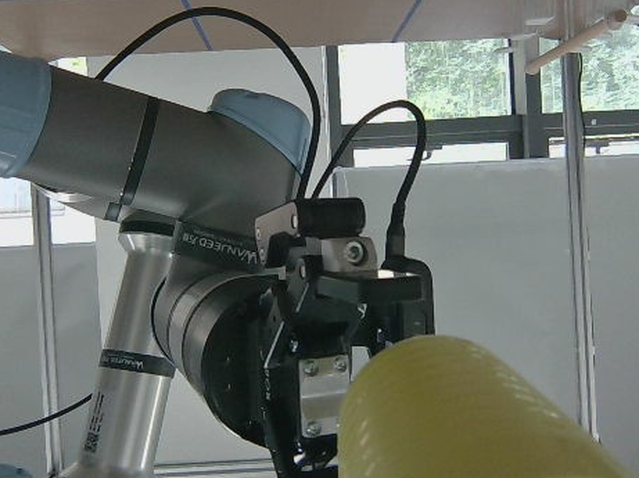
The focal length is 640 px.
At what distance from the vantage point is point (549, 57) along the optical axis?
810 millimetres

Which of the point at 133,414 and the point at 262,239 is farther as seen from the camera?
the point at 133,414

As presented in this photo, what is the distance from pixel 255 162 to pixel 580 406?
125.9 centimetres

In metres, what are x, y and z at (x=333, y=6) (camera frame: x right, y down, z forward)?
(0.024, -0.405, 1.104)

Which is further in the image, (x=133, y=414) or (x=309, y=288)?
(x=133, y=414)

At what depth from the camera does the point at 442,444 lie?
13.0 centimetres

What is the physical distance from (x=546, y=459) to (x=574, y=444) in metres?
0.01

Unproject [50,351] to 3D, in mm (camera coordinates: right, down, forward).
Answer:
(-577, 241, 1381)

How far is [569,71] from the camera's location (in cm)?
138.4

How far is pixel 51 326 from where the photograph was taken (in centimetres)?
138.3

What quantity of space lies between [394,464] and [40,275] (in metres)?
1.37

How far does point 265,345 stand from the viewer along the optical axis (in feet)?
0.86

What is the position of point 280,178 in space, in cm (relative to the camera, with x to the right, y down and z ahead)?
(-2.7, -4.3, 44.9)

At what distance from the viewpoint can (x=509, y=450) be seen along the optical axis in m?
0.12

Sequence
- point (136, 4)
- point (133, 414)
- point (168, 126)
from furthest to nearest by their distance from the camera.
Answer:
point (136, 4) > point (133, 414) > point (168, 126)

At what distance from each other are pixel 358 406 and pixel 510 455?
0.05 meters

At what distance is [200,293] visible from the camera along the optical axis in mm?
361

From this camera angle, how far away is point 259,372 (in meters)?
0.29

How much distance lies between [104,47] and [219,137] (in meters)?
1.00

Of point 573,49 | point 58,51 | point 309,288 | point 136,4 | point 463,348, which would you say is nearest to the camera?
point 463,348

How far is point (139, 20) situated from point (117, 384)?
82.8cm

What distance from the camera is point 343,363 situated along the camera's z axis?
0.834ft

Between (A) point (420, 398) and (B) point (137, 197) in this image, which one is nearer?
(A) point (420, 398)
